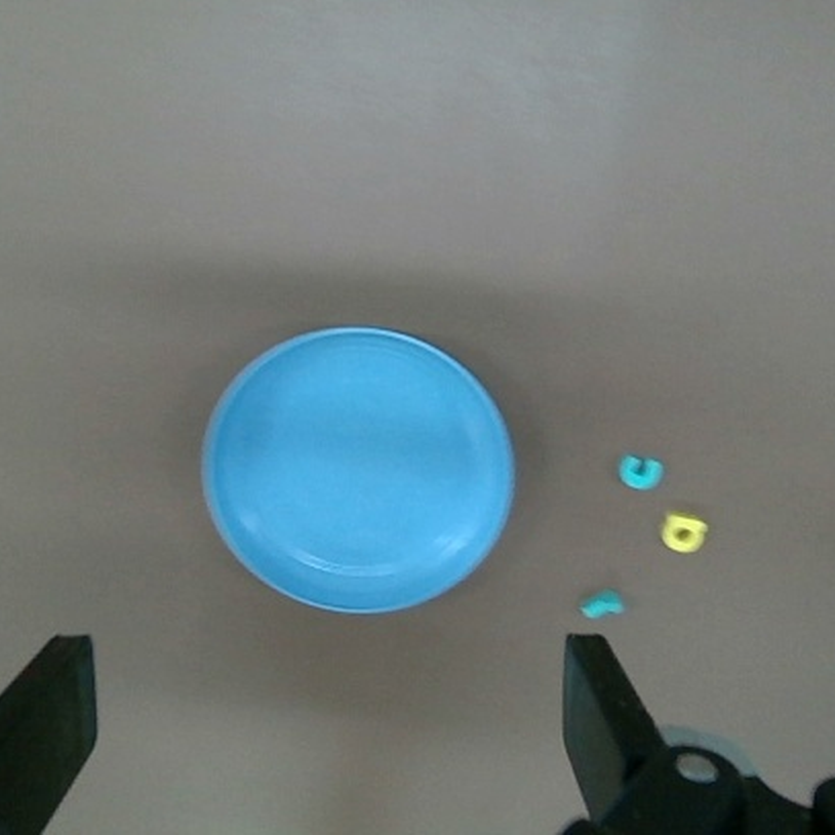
Let me know whether the blue plate exceeds 8 centimetres in width.
[a] Yes
[b] No
a
Find the depth of the blue plate.
[a] 97.3 centimetres
[b] 16.0 centimetres
[c] 29.2 centimetres
[d] 53.3 centimetres
d
